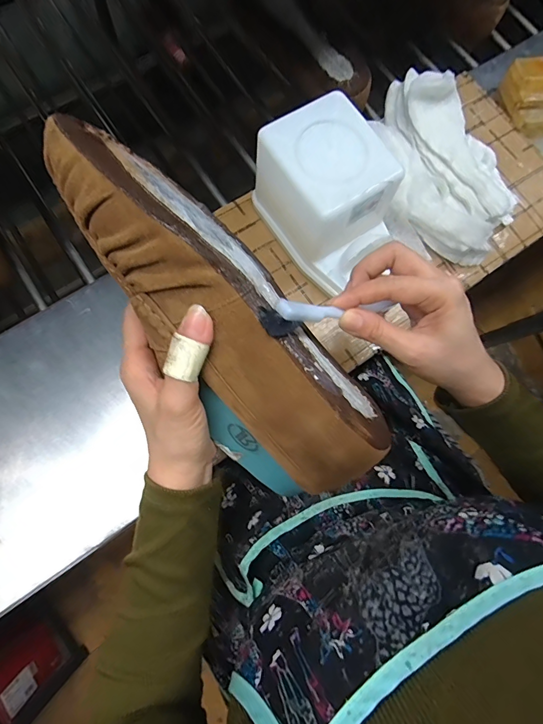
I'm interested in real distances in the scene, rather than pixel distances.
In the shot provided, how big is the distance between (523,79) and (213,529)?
622 millimetres

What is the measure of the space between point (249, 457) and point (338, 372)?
8.7 cm

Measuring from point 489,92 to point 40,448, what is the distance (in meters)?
0.694

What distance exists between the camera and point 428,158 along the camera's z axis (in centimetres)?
43.6

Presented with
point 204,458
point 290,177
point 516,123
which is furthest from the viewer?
point 516,123

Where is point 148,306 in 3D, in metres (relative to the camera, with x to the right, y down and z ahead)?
(-0.071, -0.032, 0.222)

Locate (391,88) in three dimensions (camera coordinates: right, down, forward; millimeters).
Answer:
(145, -331, 465)

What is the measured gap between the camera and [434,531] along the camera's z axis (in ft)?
0.715

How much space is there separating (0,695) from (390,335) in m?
1.042

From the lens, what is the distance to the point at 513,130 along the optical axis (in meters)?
0.491

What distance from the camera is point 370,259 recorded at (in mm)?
274

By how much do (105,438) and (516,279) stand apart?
1445mm

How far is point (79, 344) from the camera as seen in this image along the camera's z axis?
39.8cm

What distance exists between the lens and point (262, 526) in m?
0.343

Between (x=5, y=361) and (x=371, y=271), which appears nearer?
(x=371, y=271)

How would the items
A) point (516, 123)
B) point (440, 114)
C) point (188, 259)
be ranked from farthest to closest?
point (516, 123), point (440, 114), point (188, 259)

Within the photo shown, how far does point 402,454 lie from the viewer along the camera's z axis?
0.433 m

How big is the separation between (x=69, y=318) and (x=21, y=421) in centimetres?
11.3

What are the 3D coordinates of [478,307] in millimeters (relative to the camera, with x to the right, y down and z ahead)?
(714, -189, 1324)

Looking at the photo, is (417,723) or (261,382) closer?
(417,723)

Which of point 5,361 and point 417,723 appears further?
point 5,361

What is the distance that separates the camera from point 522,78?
1.562 feet

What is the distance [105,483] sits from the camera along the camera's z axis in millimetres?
371
